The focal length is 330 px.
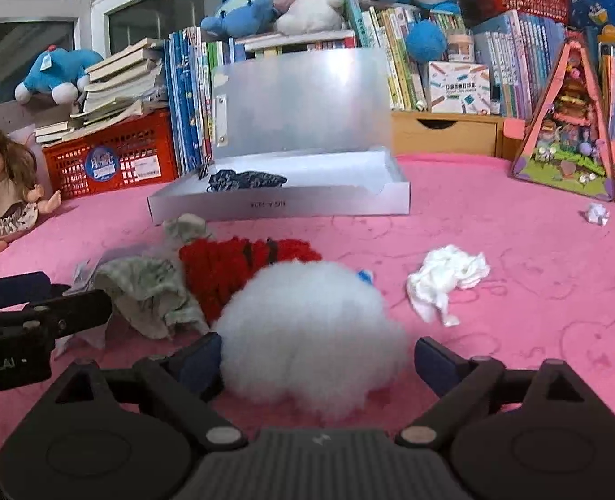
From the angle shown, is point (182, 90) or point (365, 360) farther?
point (182, 90)

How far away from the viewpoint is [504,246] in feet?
0.856

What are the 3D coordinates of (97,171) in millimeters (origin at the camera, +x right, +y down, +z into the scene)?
(-473, -178, 627)

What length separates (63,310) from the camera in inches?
4.84

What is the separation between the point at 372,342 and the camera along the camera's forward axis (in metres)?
0.135

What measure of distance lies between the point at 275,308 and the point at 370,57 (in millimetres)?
521

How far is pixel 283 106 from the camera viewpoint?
1.789 feet

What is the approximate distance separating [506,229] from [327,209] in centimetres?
18.7

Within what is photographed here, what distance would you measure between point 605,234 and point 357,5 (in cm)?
55.6

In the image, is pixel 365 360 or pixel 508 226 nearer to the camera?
pixel 365 360

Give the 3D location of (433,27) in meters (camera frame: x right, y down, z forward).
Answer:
(0.220, -0.402, 0.471)

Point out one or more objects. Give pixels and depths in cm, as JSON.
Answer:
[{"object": "white fluffy ball", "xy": [308, 332], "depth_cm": 13.8}, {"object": "crumpled white tissue", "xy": [445, 281], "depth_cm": 19.5}]

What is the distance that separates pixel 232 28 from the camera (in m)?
0.549

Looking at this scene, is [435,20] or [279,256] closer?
[279,256]

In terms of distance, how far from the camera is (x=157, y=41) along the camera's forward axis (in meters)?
0.507

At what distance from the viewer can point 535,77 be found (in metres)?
0.485

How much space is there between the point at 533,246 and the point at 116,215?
1.762ft

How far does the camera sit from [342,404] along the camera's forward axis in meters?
0.128
